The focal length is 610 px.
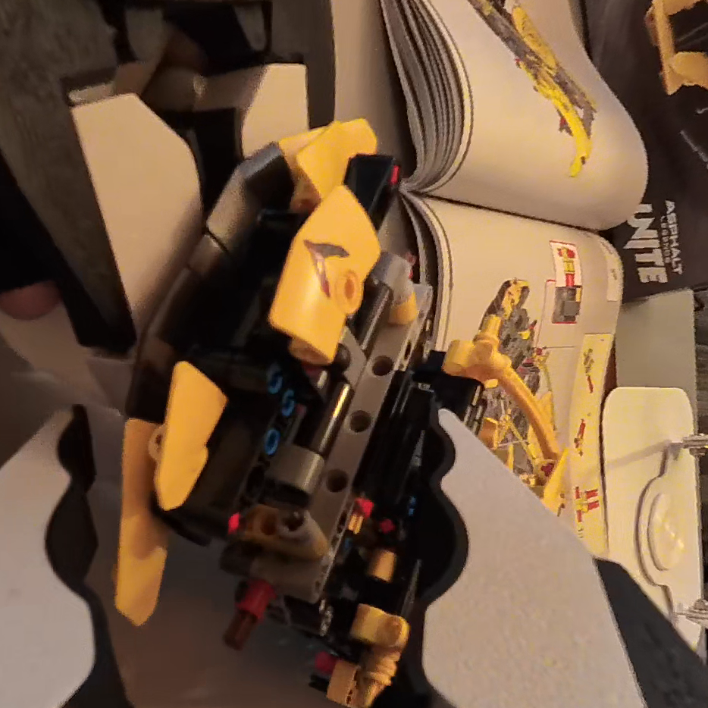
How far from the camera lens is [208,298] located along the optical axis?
0.366ft

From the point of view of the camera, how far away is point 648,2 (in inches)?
19.04

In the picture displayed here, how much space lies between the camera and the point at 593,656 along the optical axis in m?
0.074

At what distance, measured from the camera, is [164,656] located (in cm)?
20.0

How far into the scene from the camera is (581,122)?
395 mm

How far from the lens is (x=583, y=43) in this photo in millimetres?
513

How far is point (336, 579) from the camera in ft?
0.449

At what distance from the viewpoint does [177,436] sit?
9.4cm

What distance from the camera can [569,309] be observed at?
40.5 cm
